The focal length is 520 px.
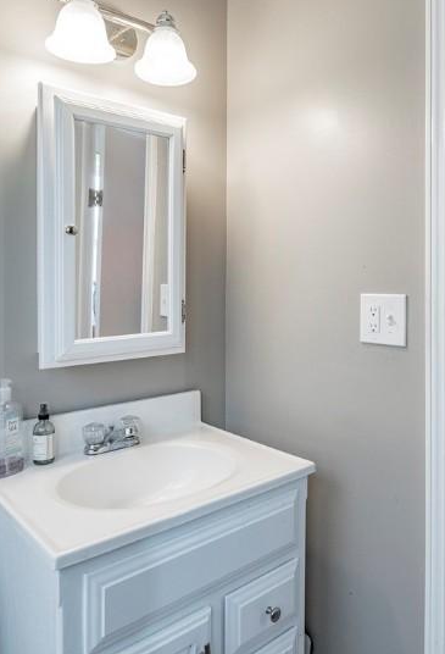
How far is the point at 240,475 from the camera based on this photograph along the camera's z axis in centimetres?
121

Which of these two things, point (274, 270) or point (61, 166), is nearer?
point (61, 166)

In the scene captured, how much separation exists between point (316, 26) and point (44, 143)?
30.7 inches

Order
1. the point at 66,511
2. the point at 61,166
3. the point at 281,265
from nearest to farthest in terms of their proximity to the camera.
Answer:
the point at 66,511
the point at 61,166
the point at 281,265

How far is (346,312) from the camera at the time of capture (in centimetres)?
135

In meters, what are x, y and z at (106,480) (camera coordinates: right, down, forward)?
(-0.29, 0.38, 1.32)

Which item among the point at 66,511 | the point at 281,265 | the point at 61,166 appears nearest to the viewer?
the point at 66,511

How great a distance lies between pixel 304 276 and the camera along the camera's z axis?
1.46m

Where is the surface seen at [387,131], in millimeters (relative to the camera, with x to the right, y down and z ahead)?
(394, -467, 1242)

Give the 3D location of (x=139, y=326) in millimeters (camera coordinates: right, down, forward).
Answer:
(-229, 0, 1477)

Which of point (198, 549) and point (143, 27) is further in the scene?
point (143, 27)

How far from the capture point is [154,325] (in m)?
1.51

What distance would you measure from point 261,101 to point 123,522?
1248mm

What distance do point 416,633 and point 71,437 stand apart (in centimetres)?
98

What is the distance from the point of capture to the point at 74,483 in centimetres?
125

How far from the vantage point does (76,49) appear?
1.27 m

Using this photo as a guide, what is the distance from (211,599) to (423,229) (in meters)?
0.93

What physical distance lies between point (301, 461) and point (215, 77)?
1220 mm

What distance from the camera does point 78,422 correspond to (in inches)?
55.0

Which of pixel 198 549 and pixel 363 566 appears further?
pixel 363 566

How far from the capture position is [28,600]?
1010 mm

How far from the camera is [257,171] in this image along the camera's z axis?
63.2 inches

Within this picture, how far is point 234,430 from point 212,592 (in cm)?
68
